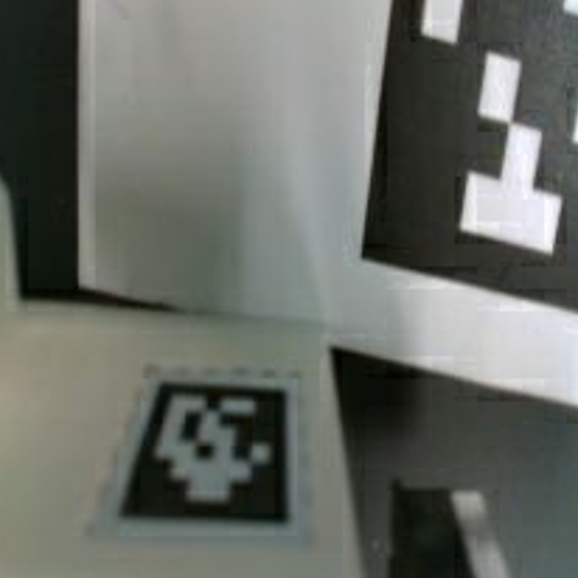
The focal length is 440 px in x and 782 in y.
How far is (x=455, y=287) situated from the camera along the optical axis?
0.086m

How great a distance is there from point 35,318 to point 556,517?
0.107m

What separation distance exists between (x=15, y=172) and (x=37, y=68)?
0.012 m

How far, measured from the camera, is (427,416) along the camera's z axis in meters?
0.091

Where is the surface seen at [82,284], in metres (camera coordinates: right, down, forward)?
(-0.039, 0.000, 0.086)

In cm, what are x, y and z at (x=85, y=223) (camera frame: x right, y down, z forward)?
(-3.8, -0.7, 8.4)

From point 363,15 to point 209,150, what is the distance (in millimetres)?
31

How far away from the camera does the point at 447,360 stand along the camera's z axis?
0.089 metres

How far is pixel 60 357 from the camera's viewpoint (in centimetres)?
7.3

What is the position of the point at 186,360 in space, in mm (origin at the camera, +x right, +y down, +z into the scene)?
(-17, 7, 74)

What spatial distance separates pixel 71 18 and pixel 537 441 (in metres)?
0.101

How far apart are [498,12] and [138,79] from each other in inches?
2.50

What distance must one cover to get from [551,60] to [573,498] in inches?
2.09

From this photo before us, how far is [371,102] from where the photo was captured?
80 mm

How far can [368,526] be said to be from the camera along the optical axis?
0.096m

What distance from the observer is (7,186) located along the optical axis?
3.25 inches

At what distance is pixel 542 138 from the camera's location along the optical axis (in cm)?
8.1

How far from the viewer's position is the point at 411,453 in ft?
0.303
